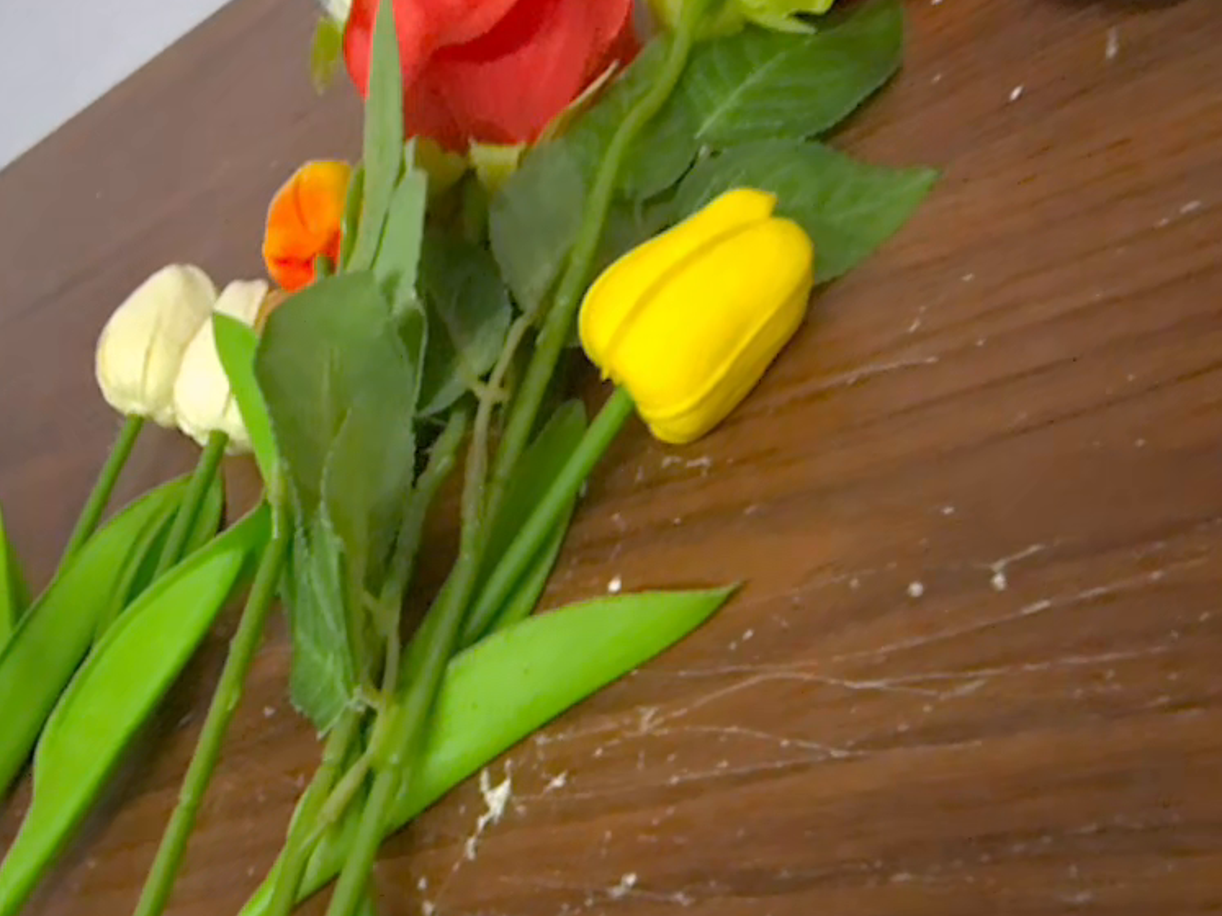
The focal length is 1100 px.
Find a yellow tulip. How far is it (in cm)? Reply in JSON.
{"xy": [692, 314], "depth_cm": 20.3}
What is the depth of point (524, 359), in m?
0.24
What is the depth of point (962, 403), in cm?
19.3
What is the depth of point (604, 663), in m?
0.20
